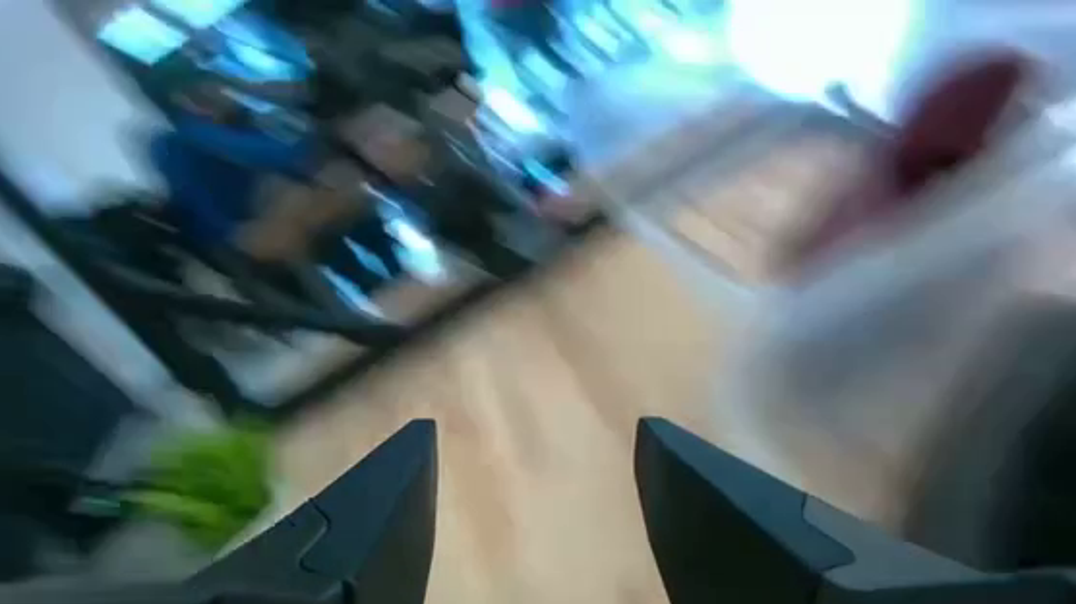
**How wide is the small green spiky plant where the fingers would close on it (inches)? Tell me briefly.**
It measures about 4 inches.

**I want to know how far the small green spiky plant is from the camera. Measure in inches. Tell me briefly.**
19 inches from the camera.

